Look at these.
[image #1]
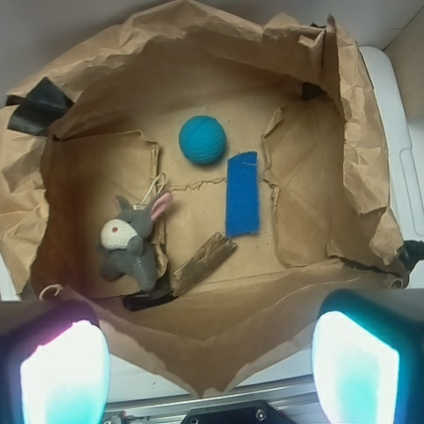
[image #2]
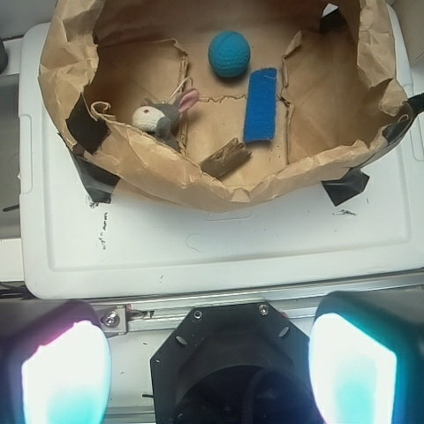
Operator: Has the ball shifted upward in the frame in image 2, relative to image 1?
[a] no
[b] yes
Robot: [b] yes
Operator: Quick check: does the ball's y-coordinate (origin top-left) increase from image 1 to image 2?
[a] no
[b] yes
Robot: [a] no
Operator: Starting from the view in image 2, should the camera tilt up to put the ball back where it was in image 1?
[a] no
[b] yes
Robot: [b] yes
